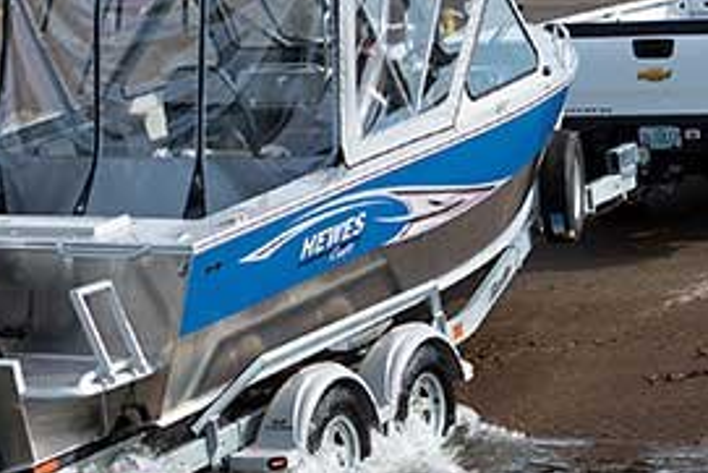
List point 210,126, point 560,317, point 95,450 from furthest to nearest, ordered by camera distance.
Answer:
1. point 560,317
2. point 210,126
3. point 95,450

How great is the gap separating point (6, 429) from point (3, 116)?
2591mm

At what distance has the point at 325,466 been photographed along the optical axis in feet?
30.7

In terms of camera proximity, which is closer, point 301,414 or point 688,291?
point 301,414

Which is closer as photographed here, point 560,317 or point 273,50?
point 273,50

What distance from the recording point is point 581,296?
13262 mm

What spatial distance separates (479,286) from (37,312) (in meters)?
2.55

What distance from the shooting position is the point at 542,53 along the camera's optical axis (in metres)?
11.7

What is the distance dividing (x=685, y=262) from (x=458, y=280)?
3.34 metres

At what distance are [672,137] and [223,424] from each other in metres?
5.16

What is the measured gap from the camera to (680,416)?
35.1ft

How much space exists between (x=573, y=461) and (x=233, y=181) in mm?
1952

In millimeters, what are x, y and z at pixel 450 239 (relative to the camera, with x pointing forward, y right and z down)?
(10708, 438, 12)

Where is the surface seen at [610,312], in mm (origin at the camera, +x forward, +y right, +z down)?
(12803, 1387, 410)

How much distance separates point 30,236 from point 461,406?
8.84 feet

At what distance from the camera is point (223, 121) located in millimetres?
10627

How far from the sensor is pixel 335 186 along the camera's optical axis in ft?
32.0

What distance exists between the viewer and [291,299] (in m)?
9.56

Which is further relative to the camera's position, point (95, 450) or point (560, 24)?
point (560, 24)

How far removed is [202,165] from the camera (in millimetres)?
10565

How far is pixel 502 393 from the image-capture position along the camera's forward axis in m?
11.4

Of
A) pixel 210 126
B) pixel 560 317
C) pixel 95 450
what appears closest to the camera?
pixel 95 450

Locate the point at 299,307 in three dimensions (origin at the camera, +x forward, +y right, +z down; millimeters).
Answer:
(9631, -223, 287)
